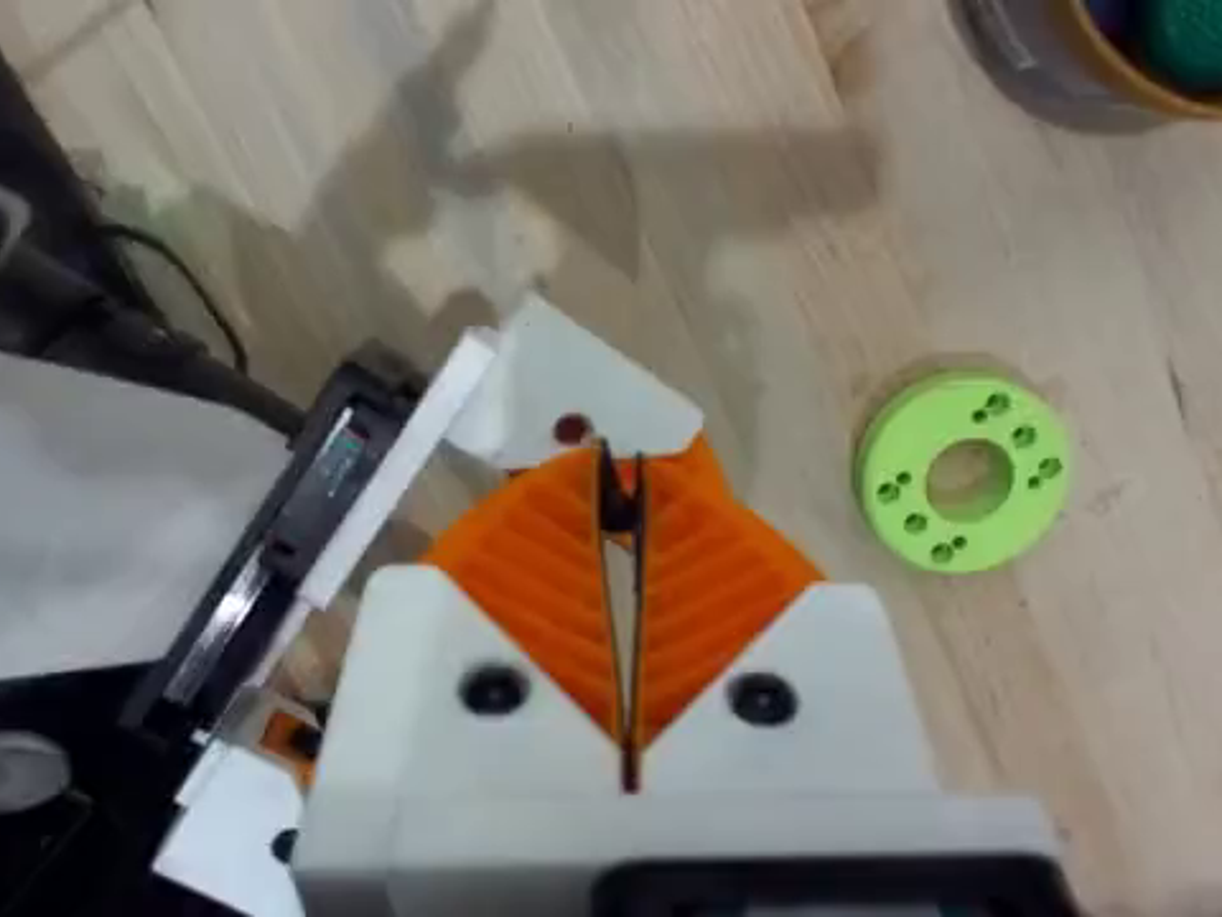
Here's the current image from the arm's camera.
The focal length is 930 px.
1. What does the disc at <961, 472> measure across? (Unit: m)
My estimate is 0.085 m.
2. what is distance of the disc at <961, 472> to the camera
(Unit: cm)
Its depth is about 40.8 cm.
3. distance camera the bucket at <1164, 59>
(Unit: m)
Depth: 0.316 m.
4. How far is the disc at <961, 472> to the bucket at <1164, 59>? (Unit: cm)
About 17.4 cm, straight-line.
